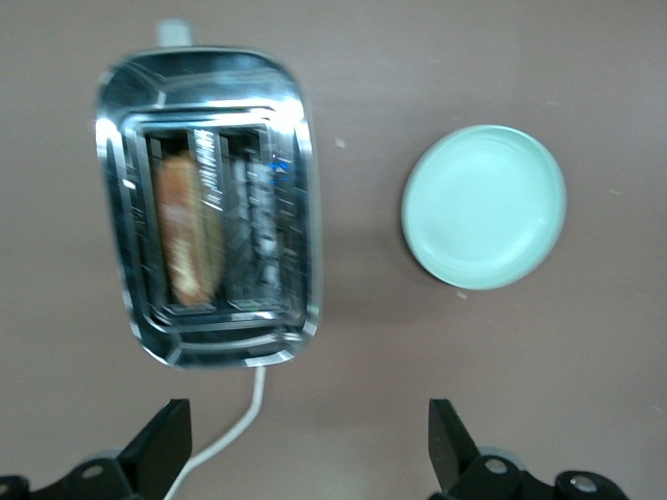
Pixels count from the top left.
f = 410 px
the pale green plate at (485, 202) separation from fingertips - 0.41 metres.
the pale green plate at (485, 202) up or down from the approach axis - Up.
